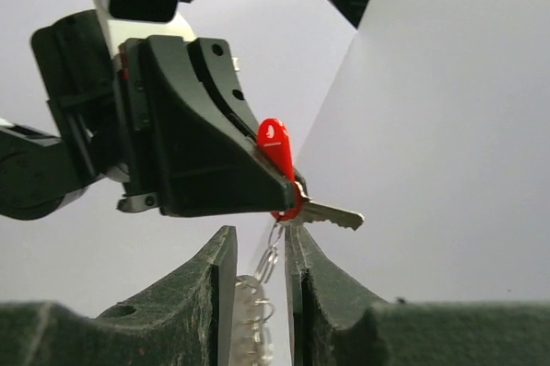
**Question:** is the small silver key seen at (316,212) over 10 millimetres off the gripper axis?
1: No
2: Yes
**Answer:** 2

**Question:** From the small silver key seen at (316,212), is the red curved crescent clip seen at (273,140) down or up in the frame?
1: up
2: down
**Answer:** 1

